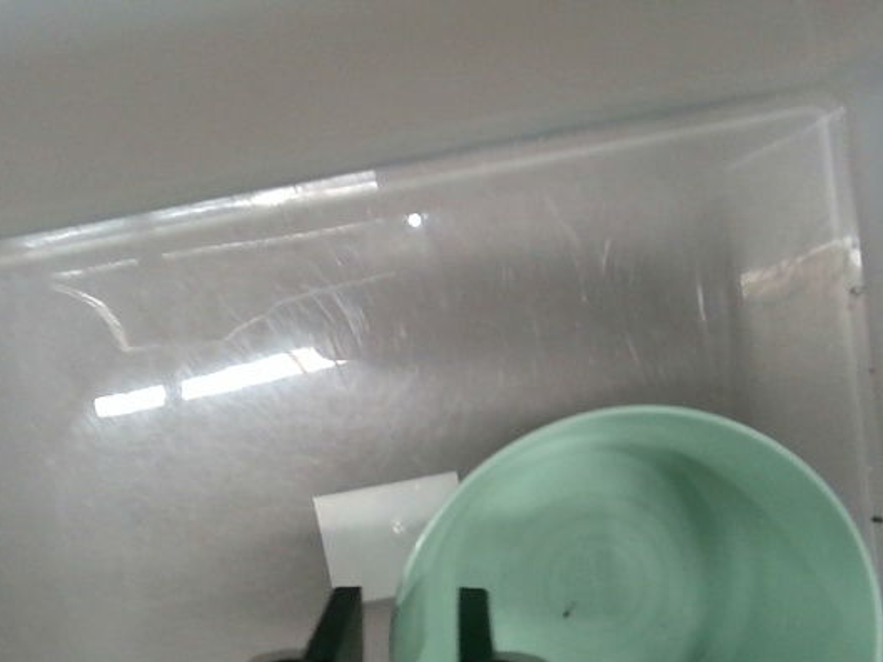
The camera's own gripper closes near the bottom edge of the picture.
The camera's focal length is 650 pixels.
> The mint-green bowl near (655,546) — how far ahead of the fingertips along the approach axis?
The mint-green bowl near (655,546): 3.9 centimeters.
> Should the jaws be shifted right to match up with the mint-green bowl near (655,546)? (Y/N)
Y
